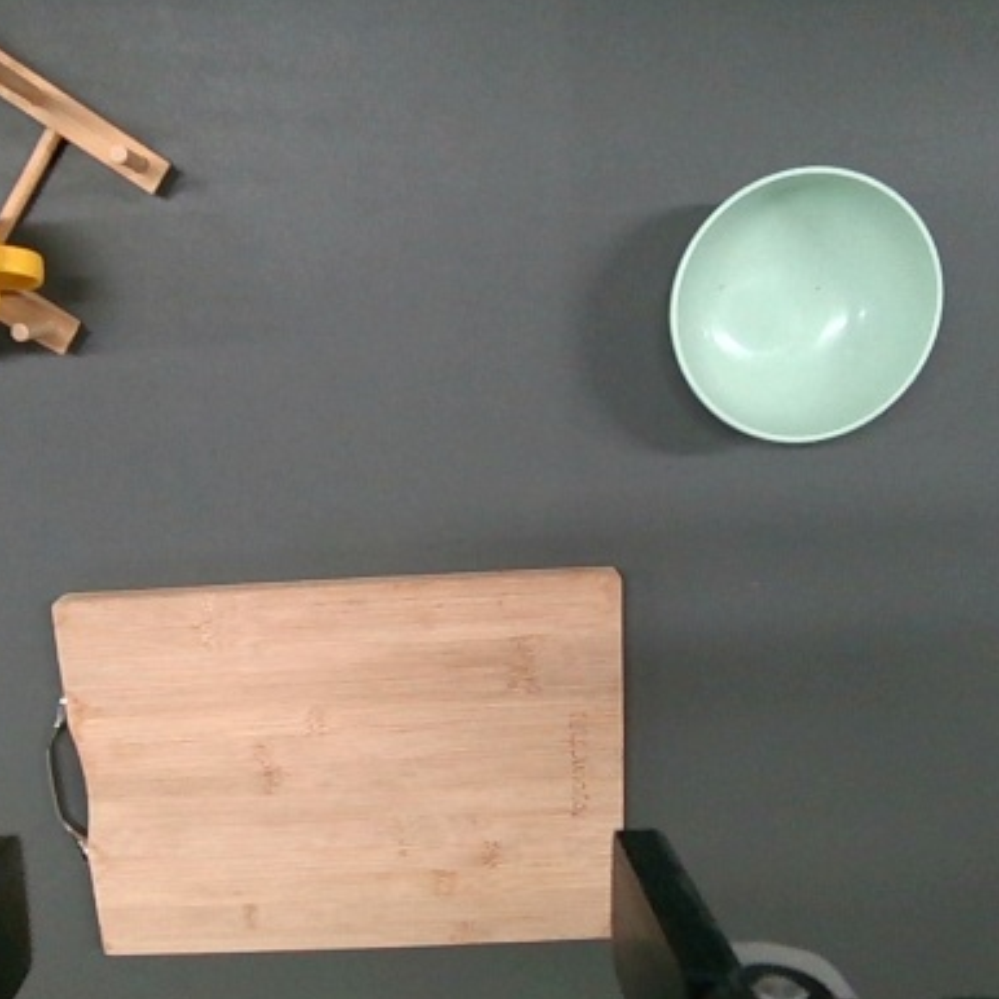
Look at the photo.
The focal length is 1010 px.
1. Would you say the bowl at (806, 293) is narrower than 6.3 cm?
1: No
2: Yes
1
2. Which horizontal direction must the bowl at (806, 293) itself travel to be centred in the picture?
1: right
2: left
2
